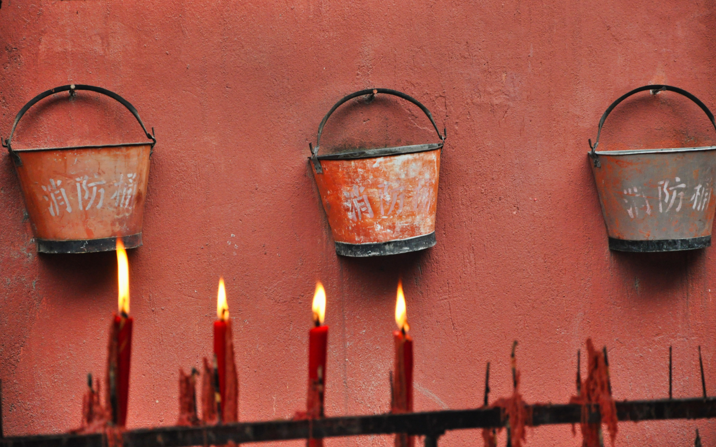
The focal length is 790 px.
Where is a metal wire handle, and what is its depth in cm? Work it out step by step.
Location: (72, 92)
Edges: (18, 112), (132, 105)
Size in pixels = sqrt((132 - 18)**2 + (112 - 105)**2) = 114 px
True size ~ 25.2 cm
Distance from the camera = focal length * true size / size in pixels = 790 * 25.2 / 114 = 174.6 cm
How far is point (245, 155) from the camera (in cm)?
182.3
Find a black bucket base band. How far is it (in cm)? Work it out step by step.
Location: (88, 244)
Edges: (37, 248), (141, 241)
Size in pixels = sqrt((141 - 37)**2 + (248 - 241)**2) = 104 px
True size ~ 21.9 cm
Distance from the camera = focal length * true size / size in pixels = 790 * 21.9 / 104 = 166.4 cm
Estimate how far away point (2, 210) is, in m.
1.74
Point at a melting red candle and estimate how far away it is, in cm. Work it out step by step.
Location: (120, 344)
Edges: (117, 425), (120, 238)
Size in pixels = sqrt((120 - 117)**2 + (425 - 238)**2) = 187 px
True size ~ 24.8 cm
Distance from the camera = focal length * true size / size in pixels = 790 * 24.8 / 187 = 104.8 cm
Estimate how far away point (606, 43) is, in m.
1.92
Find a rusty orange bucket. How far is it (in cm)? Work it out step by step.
Location: (83, 188)
Edges: (43, 92), (108, 249)
Size in pixels = sqrt((108 - 43)**2 + (249 - 92)**2) = 170 px
True size ~ 35.7 cm
Distance from the camera = focal length * true size / size in pixels = 790 * 35.7 / 170 = 165.9 cm
